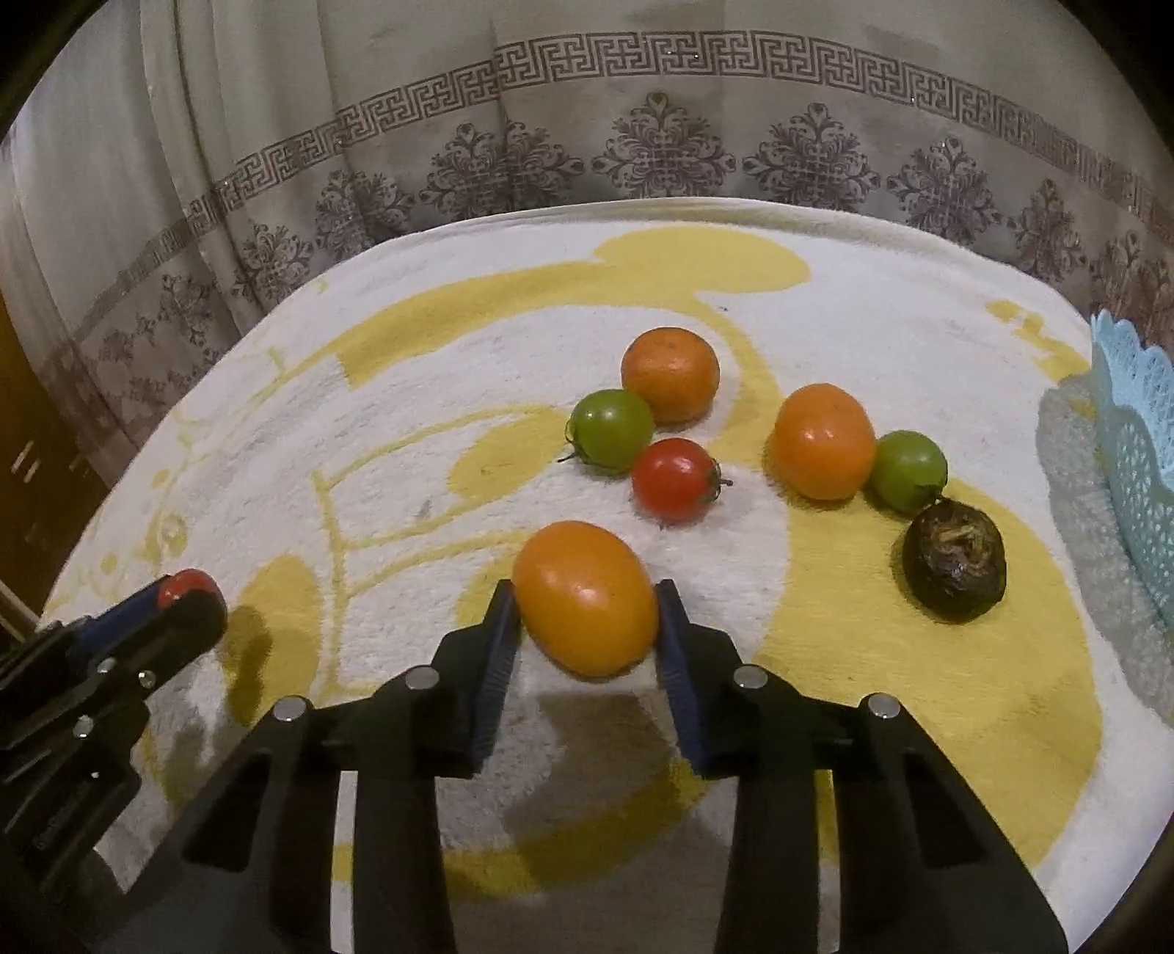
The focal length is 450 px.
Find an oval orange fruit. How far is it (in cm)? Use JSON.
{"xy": [585, 594], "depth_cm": 10.5}
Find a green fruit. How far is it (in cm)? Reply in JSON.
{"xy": [910, 472], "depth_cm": 11.9}
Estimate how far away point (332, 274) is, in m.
0.377
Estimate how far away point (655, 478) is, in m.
0.138
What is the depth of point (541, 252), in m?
0.309
